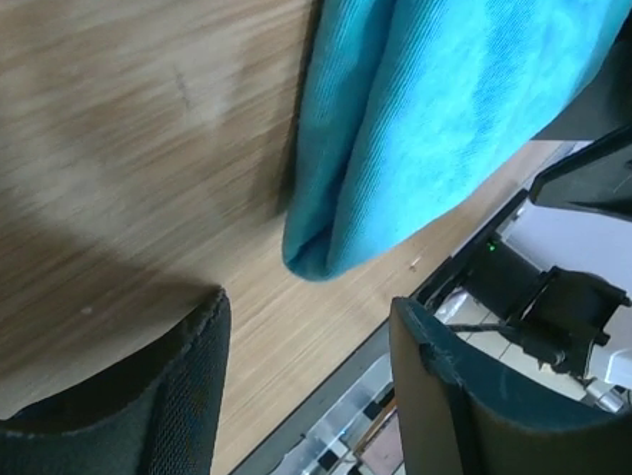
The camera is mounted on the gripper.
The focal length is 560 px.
Q: Along the viewing direction, how far away is pixel 147,6?
A: Approx. 6.9 centimetres
Q: Along the viewing direction, how far away is pixel 452,408?
A: Approx. 7.9 centimetres
Q: how far away is pixel 475,3 from pixel 521,82
A: Approx. 3.6 centimetres
Q: Next, the distance between pixel 238,246 and pixel 278,346.
A: Approx. 11.0 centimetres
